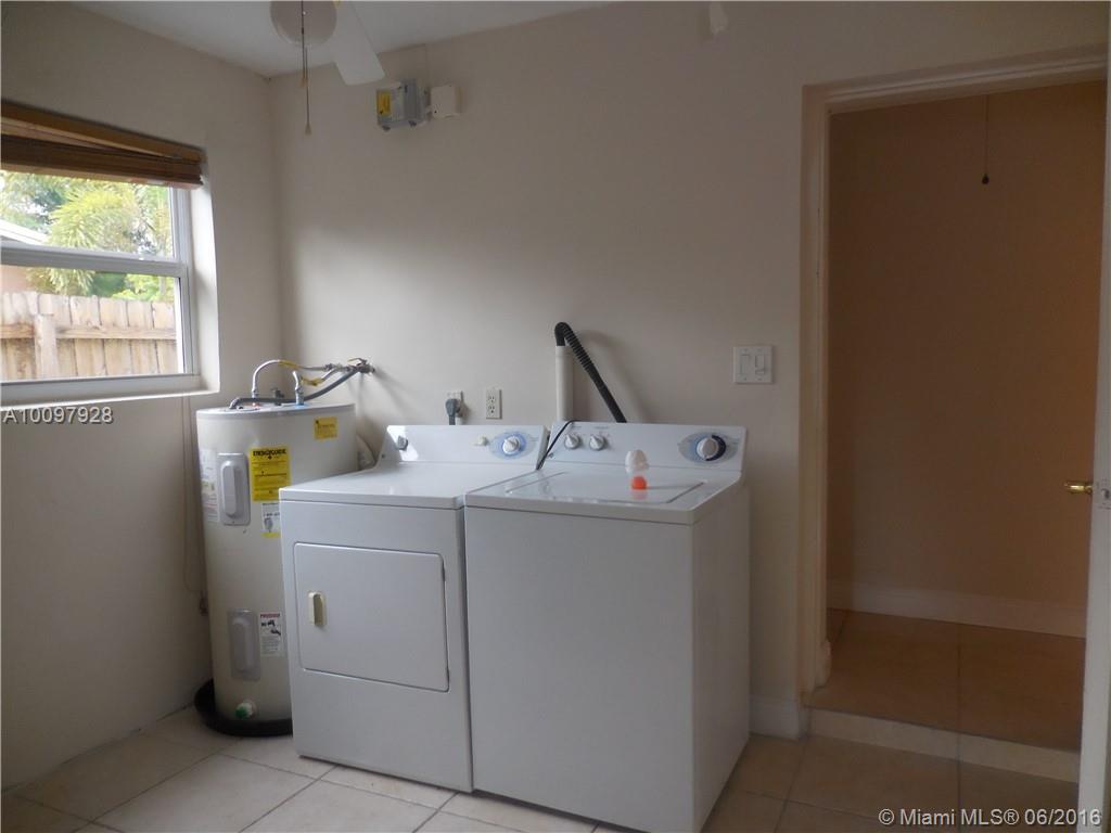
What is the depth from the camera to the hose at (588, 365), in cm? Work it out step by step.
Edges: (556, 323), (619, 423)
True size parallel to the image plane ≈ 42.5 cm
Size in the image = √((619 - 556)² + (423 - 323)²) = 118 px
Focal length ≈ 800 px
Distance = focal length · true size / size in the image = 800 · 42.5 / 118 = 288.1 cm
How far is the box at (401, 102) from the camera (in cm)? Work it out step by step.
Edges: (375, 105), (428, 105)
True size parallel to the image plane ≈ 20.7 cm
Size in the image = 428 - 375 = 53 px
Distance = focal length · true size / size in the image = 800 · 20.7 / 53 = 312.5 cm
